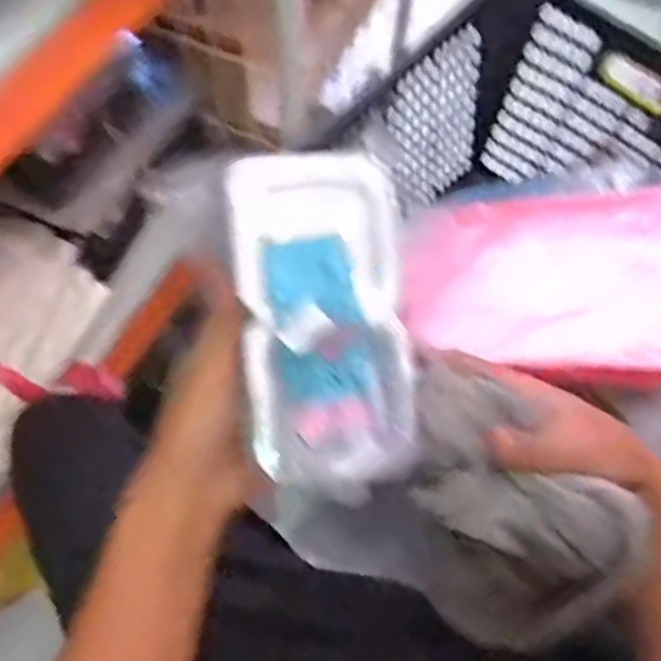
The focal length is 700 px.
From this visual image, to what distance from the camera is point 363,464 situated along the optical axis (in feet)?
1.039

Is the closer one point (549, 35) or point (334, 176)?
point (334, 176)

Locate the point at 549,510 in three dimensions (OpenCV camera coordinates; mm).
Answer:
(106, 87, 341)

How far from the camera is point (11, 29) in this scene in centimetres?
48.4

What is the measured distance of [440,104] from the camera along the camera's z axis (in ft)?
2.980

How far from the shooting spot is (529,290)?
78.6cm

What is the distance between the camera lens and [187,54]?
706mm

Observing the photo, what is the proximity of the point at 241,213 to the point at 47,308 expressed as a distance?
431 mm

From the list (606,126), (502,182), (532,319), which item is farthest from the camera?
(502,182)

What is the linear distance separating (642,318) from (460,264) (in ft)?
0.697

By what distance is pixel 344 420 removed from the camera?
1.046 ft

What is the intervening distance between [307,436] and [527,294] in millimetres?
533

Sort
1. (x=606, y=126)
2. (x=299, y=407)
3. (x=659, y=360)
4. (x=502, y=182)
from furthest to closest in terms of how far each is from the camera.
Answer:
(x=502, y=182) → (x=606, y=126) → (x=659, y=360) → (x=299, y=407)

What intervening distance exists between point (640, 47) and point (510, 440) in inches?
25.28

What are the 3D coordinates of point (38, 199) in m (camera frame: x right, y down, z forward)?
(-0.287, -0.129, 0.687)

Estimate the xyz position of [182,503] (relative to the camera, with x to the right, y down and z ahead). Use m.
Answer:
(-0.073, 0.085, 0.347)

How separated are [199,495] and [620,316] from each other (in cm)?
52.3

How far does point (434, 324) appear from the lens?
2.758ft

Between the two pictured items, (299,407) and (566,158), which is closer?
(299,407)

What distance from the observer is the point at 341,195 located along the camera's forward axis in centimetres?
33.2

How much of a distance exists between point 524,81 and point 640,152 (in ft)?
0.559

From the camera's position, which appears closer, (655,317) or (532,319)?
(655,317)

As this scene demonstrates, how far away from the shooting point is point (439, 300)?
2.748ft
